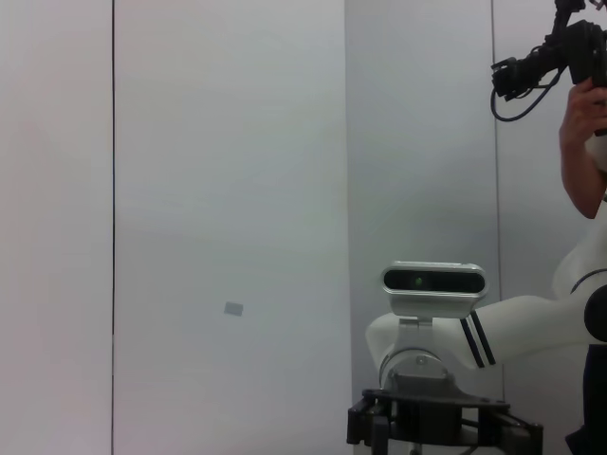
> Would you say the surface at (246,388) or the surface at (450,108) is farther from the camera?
the surface at (450,108)
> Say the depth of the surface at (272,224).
roughly 98.9 centimetres
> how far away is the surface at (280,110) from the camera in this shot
roughly 100.0 centimetres
